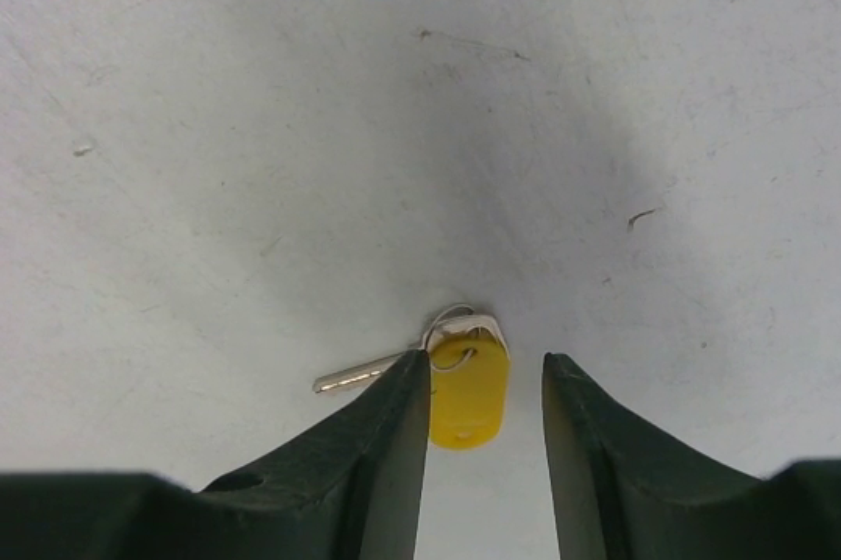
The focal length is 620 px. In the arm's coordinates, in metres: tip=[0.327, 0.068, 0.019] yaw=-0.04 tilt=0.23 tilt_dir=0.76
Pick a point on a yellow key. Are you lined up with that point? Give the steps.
Yellow key: at (470, 375)
Spot straight below the gripper: (478, 334)
Gap right in the image ≈ -0.002 m
Gap up in the image ≈ -0.014 m
Image right, in the arm's axes = (cos(yaw), sin(yaw)) = (cos(-0.04), sin(-0.04)) = (0.999, -0.040)
Image up, in the arm's axes = (-sin(yaw), cos(yaw)) = (0.040, 0.999)
Move = gap right × image right + gap up × image up = -0.002 × (0.999, -0.040) + (-0.014) × (0.040, 0.999) = (-0.003, -0.014) m
Target = tip + move = (0.327, 0.068) + (-0.003, -0.014) = (0.324, 0.054) m
Distance to move = √((-0.003)² + (-0.014)²) = 0.014 m
Lined up (within 0.02 m)? 0.014 < 0.02, so yes
